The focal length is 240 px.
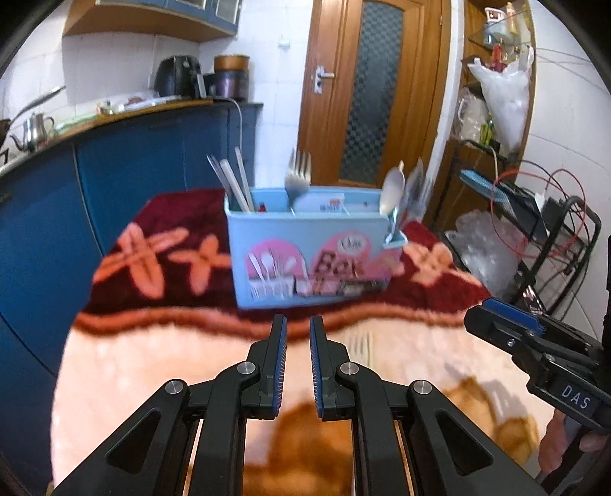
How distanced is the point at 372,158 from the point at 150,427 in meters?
1.531

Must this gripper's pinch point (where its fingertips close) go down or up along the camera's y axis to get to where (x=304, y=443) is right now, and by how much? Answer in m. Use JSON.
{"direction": "down", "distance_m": 0.099}

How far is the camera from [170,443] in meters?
0.041

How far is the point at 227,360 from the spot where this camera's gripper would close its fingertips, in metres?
0.097

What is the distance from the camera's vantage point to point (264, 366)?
0.082 m

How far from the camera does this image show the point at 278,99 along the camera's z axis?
123.9 cm

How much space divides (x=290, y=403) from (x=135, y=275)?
0.780 feet

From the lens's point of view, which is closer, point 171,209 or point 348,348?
point 348,348

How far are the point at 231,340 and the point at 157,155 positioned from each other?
752 mm

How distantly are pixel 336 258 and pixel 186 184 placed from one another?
0.879m

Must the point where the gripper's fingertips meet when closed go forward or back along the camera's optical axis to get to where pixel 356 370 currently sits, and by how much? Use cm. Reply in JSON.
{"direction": "back", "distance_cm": 5.4}

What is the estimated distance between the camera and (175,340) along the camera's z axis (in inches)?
7.45

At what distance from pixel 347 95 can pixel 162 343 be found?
1433 mm

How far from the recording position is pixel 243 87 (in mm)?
1097

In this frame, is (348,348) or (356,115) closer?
(348,348)

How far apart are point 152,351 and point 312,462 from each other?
166 mm

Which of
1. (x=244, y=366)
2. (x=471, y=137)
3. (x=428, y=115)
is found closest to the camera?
(x=244, y=366)

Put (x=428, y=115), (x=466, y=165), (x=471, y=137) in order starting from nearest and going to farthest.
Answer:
(x=466, y=165), (x=471, y=137), (x=428, y=115)

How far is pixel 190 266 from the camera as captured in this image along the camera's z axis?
10.82 inches

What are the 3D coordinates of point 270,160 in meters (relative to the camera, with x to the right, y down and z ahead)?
(-0.204, -0.691, 1.509)

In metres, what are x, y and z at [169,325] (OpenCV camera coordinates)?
(-0.127, 0.062, 0.199)

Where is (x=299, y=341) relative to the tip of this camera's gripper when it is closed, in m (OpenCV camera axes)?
(0.000, 0.039, 0.080)

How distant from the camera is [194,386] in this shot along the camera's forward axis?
71mm

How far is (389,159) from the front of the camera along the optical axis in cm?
130.0

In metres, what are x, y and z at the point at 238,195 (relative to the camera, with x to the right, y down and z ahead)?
(-0.059, -0.064, 0.215)

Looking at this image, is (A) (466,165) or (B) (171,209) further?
(A) (466,165)

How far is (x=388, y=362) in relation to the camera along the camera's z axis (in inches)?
7.75
